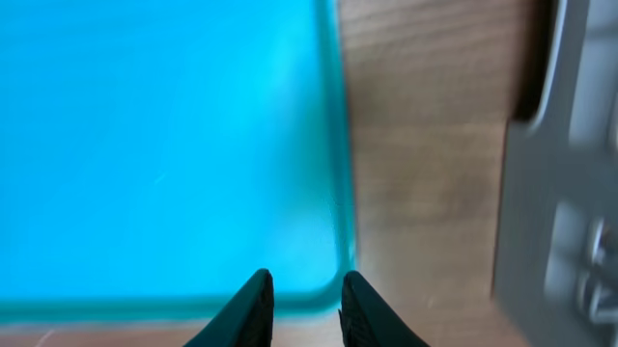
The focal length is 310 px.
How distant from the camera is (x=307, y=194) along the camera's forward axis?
0.239 meters

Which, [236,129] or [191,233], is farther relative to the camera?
[191,233]

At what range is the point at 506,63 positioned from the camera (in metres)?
0.196

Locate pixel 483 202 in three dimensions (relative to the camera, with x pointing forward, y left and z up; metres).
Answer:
(0.230, -0.131, -0.023)

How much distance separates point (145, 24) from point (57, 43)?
6.6cm

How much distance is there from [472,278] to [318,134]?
174 millimetres

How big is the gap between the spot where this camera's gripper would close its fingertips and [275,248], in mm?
168

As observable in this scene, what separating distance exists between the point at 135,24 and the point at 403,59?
17.6 cm

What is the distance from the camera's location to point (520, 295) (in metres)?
0.220

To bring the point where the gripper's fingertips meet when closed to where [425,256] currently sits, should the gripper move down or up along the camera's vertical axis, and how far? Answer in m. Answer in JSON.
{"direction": "down", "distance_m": 0.033}

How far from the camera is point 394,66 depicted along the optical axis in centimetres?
20.2

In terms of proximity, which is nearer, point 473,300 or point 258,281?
point 258,281

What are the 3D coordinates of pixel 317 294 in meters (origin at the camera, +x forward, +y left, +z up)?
(0.272, -0.010, -0.106)

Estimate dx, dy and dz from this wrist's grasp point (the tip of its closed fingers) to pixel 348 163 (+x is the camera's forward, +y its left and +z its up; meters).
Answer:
(0.134, -0.031, 0.041)

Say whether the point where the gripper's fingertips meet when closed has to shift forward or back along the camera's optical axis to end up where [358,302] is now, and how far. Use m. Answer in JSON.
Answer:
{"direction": "back", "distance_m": 0.023}

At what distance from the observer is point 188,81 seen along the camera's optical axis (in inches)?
8.46

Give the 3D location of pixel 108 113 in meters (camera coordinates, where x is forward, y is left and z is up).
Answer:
(0.228, 0.145, 0.043)

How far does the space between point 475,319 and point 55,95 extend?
1.247ft

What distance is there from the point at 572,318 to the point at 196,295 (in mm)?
274

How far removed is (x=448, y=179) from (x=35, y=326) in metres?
0.419

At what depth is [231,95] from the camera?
21.6 centimetres

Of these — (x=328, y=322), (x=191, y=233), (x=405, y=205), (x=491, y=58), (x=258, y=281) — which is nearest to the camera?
(x=258, y=281)

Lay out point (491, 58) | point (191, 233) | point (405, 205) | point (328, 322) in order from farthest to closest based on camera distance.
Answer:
point (328, 322), point (191, 233), point (405, 205), point (491, 58)

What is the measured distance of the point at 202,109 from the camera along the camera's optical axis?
221 mm

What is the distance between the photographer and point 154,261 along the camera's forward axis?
27.3 centimetres

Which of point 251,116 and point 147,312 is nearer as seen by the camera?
point 251,116

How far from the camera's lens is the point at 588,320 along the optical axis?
0.168 m
